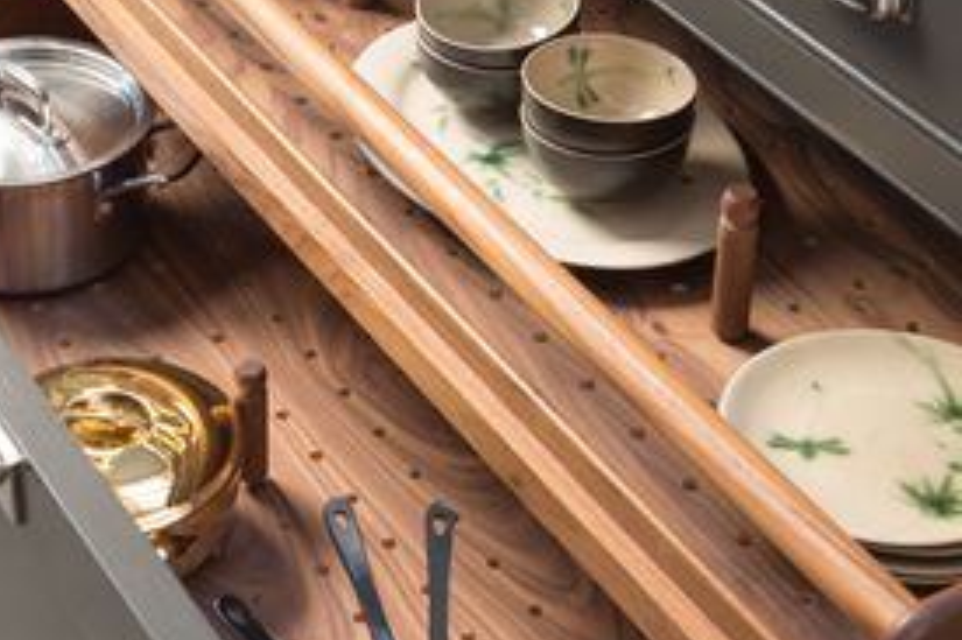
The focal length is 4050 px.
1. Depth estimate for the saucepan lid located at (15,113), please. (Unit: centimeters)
Depth: 280.2 centimeters.
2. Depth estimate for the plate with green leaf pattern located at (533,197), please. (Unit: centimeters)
Depth: 253.4 centimeters.
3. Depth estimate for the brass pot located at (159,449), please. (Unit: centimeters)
Depth: 262.5 centimeters.
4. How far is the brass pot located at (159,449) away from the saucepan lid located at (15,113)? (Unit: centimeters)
Straight line: 30.9 centimeters.
